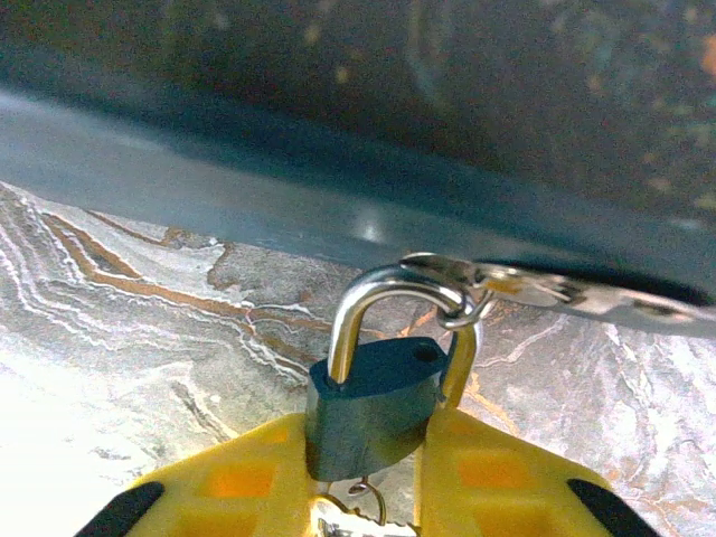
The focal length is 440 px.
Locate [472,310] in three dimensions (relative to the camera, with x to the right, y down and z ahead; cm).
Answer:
(2.0, 0.7, 7.5)

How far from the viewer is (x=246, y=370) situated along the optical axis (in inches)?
3.69

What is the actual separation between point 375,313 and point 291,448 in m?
0.036

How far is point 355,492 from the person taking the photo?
95 millimetres

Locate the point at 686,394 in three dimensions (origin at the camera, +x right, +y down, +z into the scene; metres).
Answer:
(0.088, 0.034, 0.116)

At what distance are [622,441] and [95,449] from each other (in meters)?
0.124

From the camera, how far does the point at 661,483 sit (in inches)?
4.45

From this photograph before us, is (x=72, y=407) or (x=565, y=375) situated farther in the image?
(x=565, y=375)

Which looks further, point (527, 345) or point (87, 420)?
point (527, 345)

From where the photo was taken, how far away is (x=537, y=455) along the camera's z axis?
7.0 centimetres

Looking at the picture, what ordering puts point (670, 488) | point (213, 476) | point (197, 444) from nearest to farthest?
point (213, 476) → point (197, 444) → point (670, 488)

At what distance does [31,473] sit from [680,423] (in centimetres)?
15.3

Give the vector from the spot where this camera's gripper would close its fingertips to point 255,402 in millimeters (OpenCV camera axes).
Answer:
(-23, -7, 0)

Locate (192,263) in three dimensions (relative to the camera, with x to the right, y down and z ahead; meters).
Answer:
(-0.035, -0.001, 0.092)

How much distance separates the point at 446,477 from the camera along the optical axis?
65 mm

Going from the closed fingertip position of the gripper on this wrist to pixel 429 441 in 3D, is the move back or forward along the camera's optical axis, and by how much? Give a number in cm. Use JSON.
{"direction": "back", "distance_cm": 1.7}

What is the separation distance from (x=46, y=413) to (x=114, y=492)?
0.021 meters

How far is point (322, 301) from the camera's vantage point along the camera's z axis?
0.320 feet

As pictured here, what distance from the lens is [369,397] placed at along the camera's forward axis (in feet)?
0.241

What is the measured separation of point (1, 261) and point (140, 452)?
47 mm

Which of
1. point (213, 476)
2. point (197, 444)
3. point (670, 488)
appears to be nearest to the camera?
point (213, 476)

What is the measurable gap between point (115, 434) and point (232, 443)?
0.096 ft

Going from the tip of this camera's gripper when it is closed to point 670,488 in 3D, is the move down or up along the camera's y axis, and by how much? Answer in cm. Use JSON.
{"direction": "down", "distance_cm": 2.2}

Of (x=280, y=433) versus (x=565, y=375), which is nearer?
(x=280, y=433)

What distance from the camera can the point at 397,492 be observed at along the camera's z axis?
0.325 feet

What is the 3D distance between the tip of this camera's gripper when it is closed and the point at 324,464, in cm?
1.6

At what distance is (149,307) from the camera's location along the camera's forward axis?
0.296ft
